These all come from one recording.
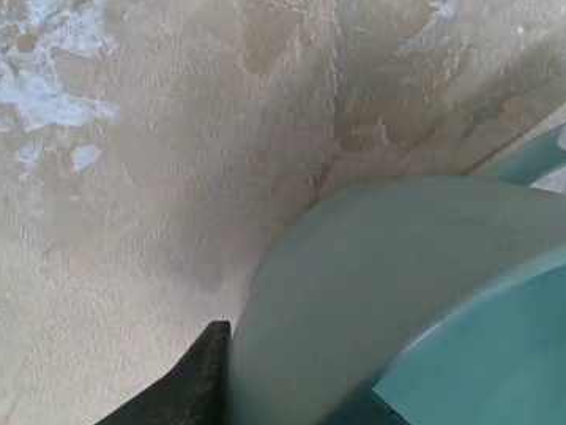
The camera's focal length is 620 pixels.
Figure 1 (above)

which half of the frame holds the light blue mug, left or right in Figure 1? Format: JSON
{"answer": "right"}

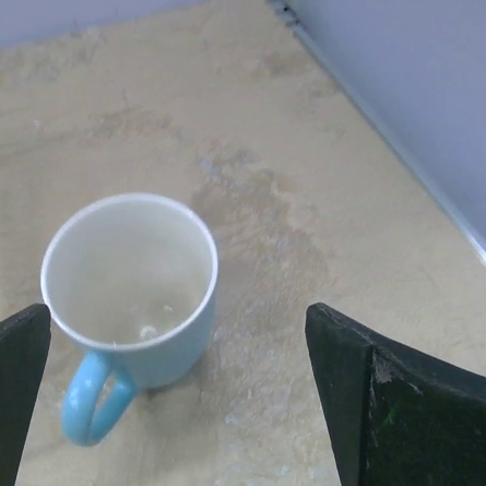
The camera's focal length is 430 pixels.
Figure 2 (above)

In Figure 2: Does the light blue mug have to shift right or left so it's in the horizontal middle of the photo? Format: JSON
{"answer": "right"}

